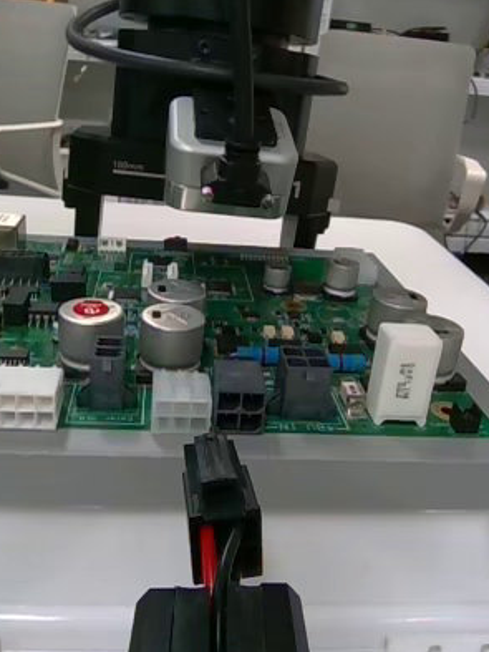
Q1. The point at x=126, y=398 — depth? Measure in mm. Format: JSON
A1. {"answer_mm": 165}

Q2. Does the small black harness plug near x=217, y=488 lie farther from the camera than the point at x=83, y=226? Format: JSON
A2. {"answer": false}

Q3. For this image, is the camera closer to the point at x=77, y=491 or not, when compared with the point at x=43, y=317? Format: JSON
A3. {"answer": true}

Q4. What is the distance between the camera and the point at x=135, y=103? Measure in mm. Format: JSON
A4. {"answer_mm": 253}

